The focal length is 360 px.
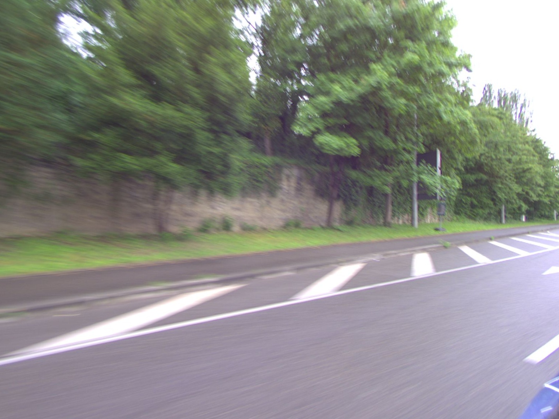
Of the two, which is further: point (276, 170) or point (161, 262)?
point (276, 170)

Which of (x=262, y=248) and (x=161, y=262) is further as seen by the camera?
(x=262, y=248)

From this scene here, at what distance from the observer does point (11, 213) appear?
10.7m

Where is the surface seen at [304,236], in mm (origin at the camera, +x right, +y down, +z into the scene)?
(1067, 1111, 15676)

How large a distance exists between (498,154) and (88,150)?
36789 millimetres

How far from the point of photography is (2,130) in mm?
9239

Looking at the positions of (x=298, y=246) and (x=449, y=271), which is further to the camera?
(x=298, y=246)

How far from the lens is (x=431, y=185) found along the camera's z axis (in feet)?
71.3

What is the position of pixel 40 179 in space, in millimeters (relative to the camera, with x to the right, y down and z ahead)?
(-7675, -927, 11250)

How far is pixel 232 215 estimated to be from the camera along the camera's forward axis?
1675 centimetres

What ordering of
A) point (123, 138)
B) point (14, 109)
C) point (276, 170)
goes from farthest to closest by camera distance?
point (276, 170)
point (123, 138)
point (14, 109)

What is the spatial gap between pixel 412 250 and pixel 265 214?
7504 millimetres

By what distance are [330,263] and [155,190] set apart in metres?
6.61

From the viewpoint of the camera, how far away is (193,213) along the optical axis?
15228mm

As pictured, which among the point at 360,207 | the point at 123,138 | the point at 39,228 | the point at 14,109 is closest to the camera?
the point at 14,109

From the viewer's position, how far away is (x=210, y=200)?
1582cm

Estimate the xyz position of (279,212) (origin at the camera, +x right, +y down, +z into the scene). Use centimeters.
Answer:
(1, 15, 1894)

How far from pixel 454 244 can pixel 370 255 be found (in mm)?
7038

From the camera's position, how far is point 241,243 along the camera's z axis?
12.7 m

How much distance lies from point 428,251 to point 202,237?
8696 mm

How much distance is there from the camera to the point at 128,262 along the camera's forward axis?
8.57 m

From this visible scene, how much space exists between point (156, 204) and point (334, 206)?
9.79 m

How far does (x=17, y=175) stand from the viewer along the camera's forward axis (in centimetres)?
969
